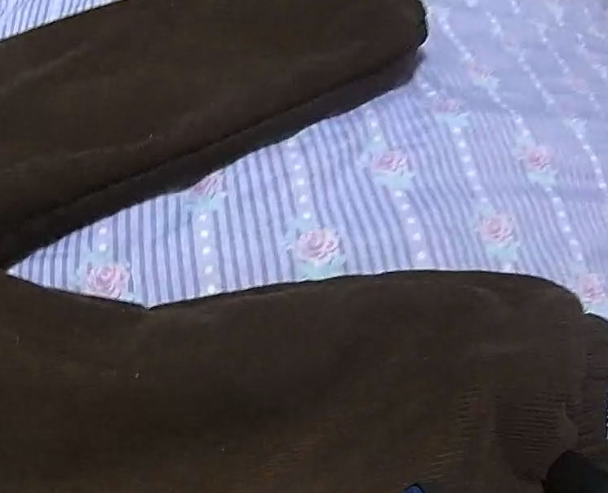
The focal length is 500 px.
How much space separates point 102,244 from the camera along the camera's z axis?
236 millimetres

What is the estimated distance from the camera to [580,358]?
181mm

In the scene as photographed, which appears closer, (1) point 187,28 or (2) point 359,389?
(2) point 359,389

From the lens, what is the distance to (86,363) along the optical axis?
17.3 centimetres

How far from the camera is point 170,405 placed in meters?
0.177

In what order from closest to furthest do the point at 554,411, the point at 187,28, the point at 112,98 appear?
the point at 554,411 < the point at 112,98 < the point at 187,28

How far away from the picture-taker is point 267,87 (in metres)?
0.276

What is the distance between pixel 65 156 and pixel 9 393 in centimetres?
12.9

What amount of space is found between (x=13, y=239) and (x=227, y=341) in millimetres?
126

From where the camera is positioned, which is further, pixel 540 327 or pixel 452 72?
pixel 452 72

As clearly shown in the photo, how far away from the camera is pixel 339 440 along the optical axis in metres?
0.174

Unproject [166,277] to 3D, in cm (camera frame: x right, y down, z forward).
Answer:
(-6.4, 1.4, 23.0)

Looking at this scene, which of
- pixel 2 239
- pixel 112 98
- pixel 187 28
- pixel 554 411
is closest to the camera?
pixel 554 411

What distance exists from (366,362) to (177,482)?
0.086m

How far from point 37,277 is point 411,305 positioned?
0.176 m

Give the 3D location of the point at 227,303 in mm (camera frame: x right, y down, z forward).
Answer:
(-31, 23, 202)

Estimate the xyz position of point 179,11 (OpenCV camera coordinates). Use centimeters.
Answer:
(-7.6, -16.8, 31.8)

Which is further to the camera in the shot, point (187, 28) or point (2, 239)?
point (187, 28)

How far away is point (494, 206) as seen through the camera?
10.72 inches

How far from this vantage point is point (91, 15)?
12.55 inches

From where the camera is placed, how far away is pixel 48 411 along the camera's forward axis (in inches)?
6.55

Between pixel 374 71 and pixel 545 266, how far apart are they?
0.150m

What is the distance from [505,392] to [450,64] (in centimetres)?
25.3
